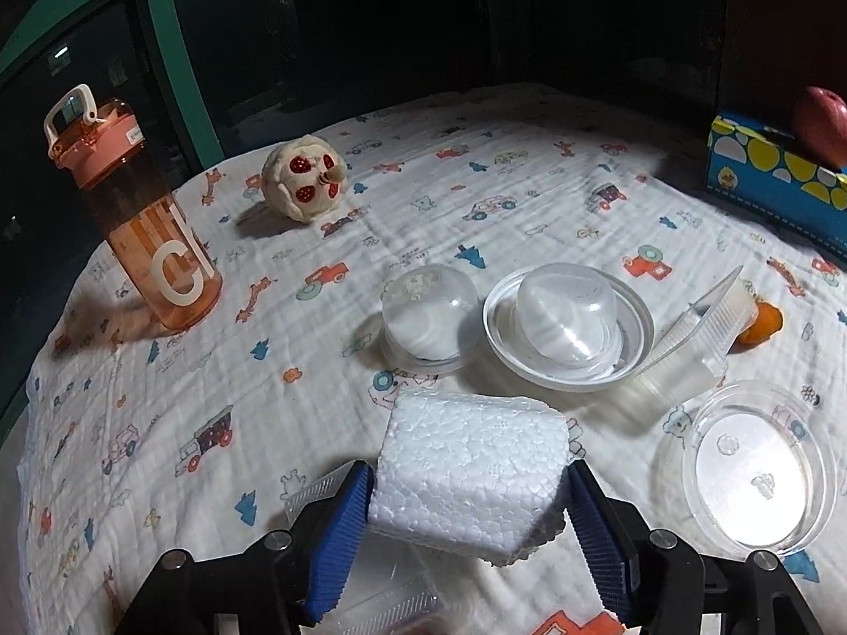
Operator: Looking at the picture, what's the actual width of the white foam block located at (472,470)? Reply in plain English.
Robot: My estimate is 5.8 centimetres.
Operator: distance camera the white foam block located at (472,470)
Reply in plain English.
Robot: Roughly 10.9 centimetres from the viewpoint.
